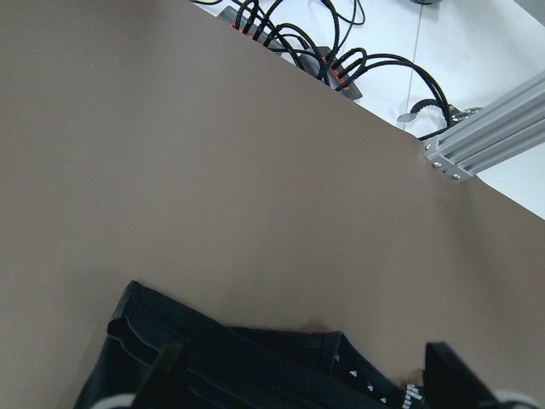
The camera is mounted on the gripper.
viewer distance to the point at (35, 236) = 0.297 meters
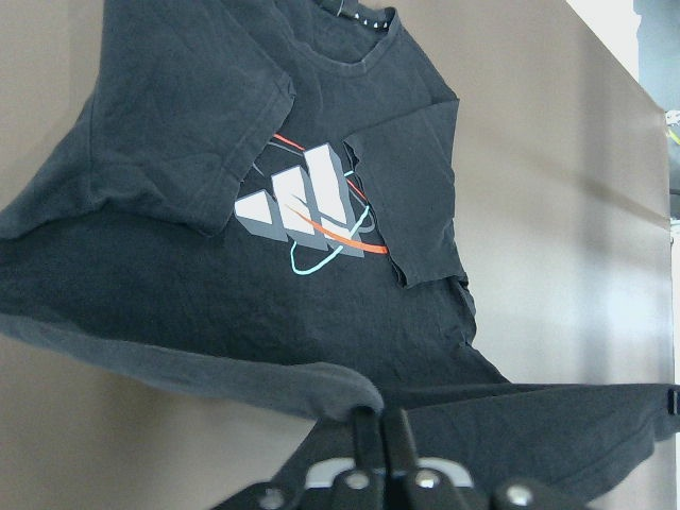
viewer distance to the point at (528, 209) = 0.838 meters
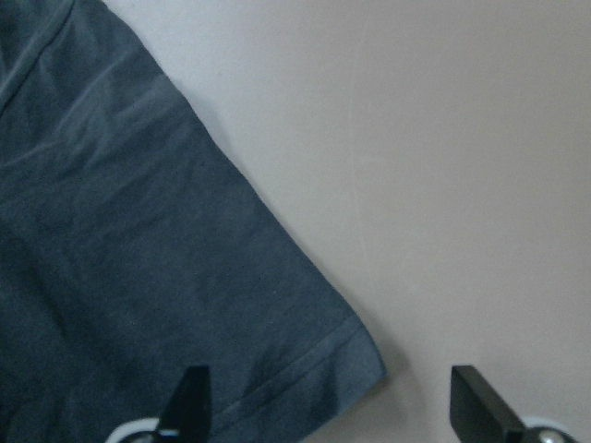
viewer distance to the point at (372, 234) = 0.199 meters
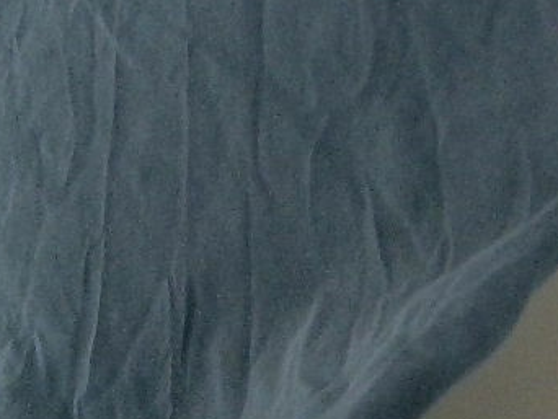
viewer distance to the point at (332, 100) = 0.258 meters
